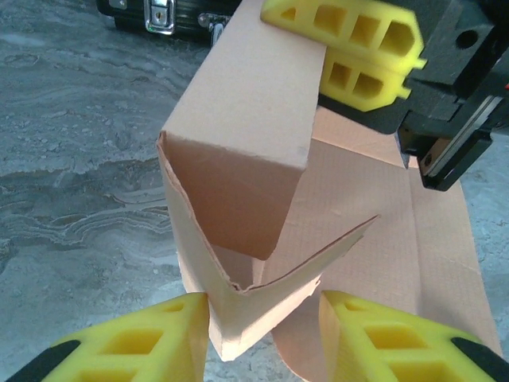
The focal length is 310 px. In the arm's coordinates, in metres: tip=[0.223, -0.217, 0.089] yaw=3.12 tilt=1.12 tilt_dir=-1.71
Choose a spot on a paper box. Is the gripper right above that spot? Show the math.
Paper box: pixel (269, 202)
Spot straight below the gripper: (262, 308)
Offset right in the image ≈ -0.003 m
Offset up in the image ≈ 0.022 m
Image right, in the arm's axes = (cos(yaw), sin(yaw)) = (cos(3.12), sin(3.12)) = (-1.000, 0.022)
Image up, in the arm's axes = (-sin(yaw), cos(yaw)) = (-0.022, -1.000)
Move = offset right · image right + offset up · image up = -0.003 · (-1.000, 0.022) + 0.022 · (-0.022, -1.000) = (0.003, -0.022) m
Goal = tip + move = (0.223, -0.217) + (0.003, -0.022) = (0.226, -0.239) m
Distance to move = √(0.003² + (-0.022)²) = 0.022 m
Lined up (within 0.02 m)? 0.022 ≥ 0.02, so no
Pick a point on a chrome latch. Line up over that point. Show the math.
Chrome latch: pixel (160, 11)
Spot straight below the gripper: (262, 308)
Offset right in the image ≈ -0.078 m
Offset up in the image ≈ 0.243 m
Image right, in the arm's axes = (cos(yaw), sin(yaw)) = (cos(3.12), sin(3.12)) = (-1.000, 0.022)
Image up, in the arm's axes = (-sin(yaw), cos(yaw)) = (-0.022, -1.000)
Move = offset right · image right + offset up · image up = -0.078 · (-1.000, 0.022) + 0.243 · (-0.022, -1.000) = (0.073, -0.245) m
Goal = tip + move = (0.223, -0.217) + (0.073, -0.245) = (0.296, -0.462) m
Distance to move = √(0.073² + (-0.245)²) = 0.256 m
Lined up to begin with (within 0.02 m)? 0.256 ≥ 0.02, so no
